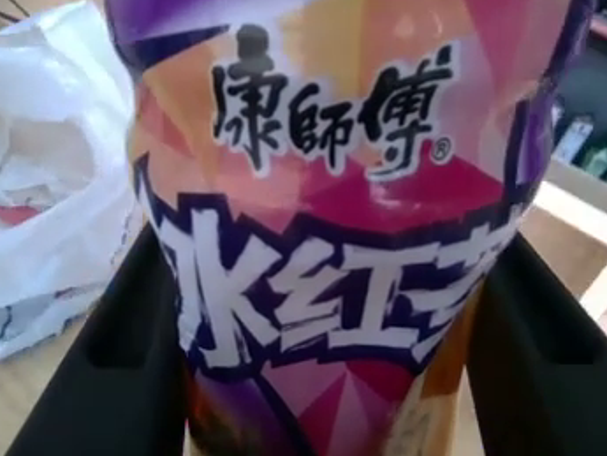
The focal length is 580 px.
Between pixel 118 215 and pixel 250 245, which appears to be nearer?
pixel 250 245

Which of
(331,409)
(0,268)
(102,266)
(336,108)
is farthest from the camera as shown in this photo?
(102,266)

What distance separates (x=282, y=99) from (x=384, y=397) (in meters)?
0.047

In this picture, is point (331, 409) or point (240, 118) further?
point (331, 409)

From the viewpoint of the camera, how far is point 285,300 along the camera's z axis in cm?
7.3

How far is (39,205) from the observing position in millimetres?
432

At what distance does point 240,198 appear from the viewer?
67mm

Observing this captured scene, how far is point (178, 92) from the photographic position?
64 millimetres

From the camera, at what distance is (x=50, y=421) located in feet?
0.235

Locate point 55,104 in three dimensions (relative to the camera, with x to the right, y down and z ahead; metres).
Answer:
(-0.215, -0.107, 0.485)

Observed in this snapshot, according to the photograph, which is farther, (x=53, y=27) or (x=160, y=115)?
(x=53, y=27)

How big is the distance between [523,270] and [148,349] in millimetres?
61

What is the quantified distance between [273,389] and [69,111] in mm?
472

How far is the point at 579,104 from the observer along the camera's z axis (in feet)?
6.034

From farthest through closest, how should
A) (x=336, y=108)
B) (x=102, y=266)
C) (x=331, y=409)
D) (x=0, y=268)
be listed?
(x=102, y=266)
(x=0, y=268)
(x=331, y=409)
(x=336, y=108)

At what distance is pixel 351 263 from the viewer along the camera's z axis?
70 millimetres

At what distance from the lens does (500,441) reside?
0.298 ft

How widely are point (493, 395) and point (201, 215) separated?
5.7 cm

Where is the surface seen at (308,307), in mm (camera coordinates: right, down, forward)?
(1, 10, 73)

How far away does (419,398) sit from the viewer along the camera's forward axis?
0.296 ft

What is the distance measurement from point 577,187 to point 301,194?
0.421 metres

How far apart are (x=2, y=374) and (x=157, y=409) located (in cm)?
27.3

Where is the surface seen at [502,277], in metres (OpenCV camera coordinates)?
(0.033, 0.008, 0.096)
